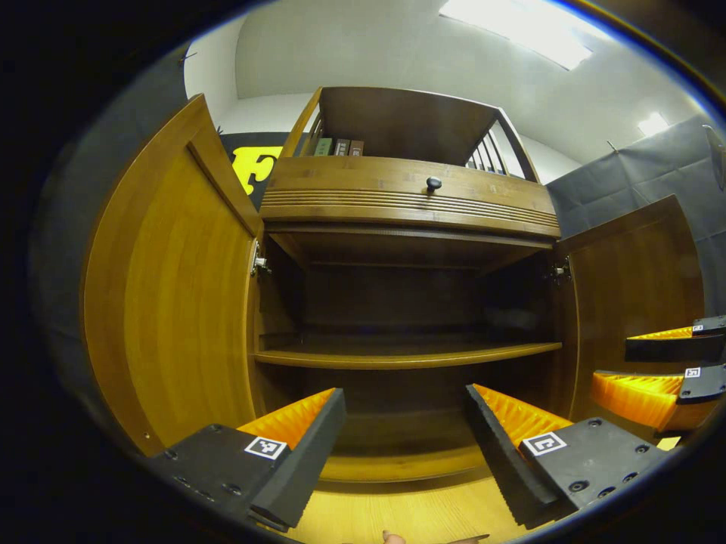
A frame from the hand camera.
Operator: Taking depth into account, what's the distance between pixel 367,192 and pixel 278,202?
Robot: 5.8 in.
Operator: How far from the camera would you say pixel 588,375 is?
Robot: 9.1 in.
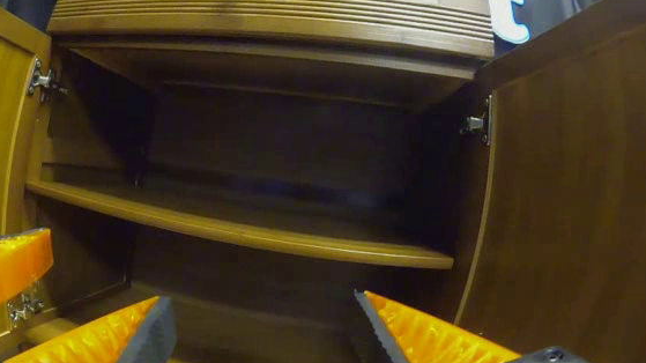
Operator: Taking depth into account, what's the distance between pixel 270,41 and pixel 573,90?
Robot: 11.7 in.
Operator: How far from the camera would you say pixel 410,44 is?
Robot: 13.7 in.
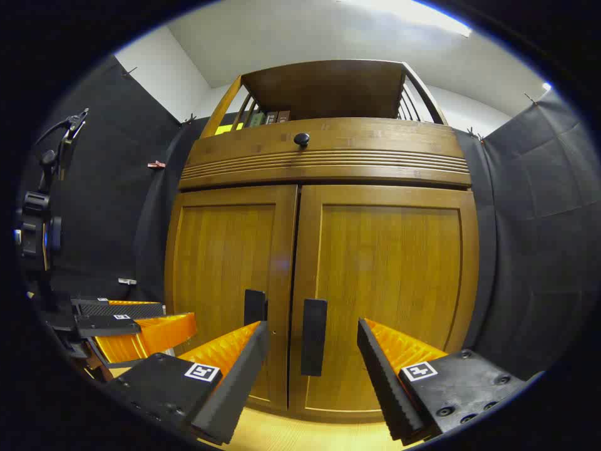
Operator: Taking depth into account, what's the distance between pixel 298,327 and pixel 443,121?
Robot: 19.8 in.
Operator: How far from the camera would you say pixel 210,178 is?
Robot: 13.7 in.
